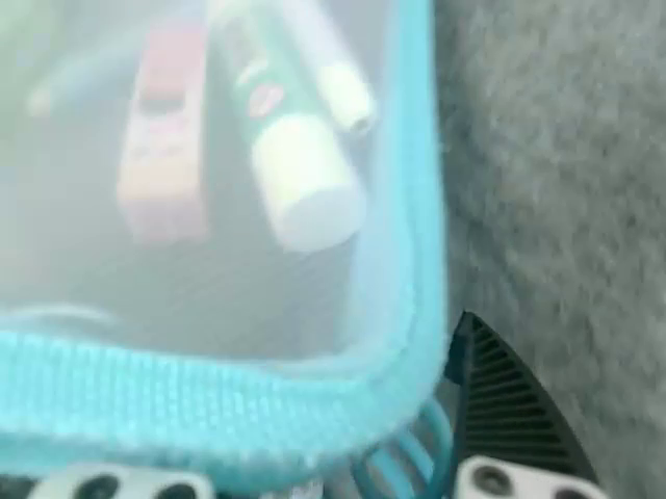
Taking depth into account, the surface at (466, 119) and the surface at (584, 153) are 4.5 centimetres apart.
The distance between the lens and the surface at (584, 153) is 17.5 centimetres.
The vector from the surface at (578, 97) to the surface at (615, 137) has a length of 2.1 centimetres.
